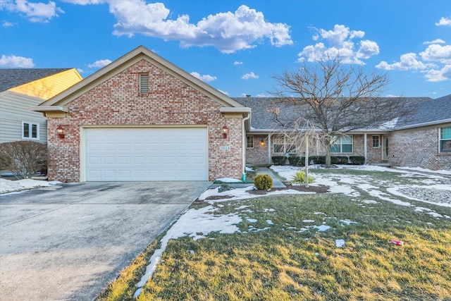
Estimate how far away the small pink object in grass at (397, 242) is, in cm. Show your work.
Endpoints: (390, 241), (403, 243)
Real size: about 19.3 cm
Apparent size = sqrt((403 - 390)^2 + (243 - 241)^2) = 13 px
Focal length: about 240 px
Depth = focal length * real size / apparent size = 240 * 19.3 / 13 = 356.3 cm
